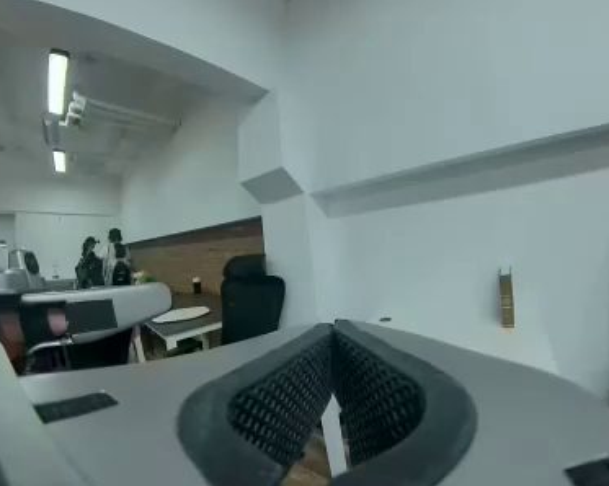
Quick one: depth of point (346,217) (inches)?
The depth is 54.6 inches.
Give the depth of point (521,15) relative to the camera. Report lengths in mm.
Roughly 520 millimeters.
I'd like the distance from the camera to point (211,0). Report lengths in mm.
1012 millimeters, roughly.
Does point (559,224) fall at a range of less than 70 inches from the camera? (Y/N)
Y
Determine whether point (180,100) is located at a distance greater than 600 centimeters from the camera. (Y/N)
N
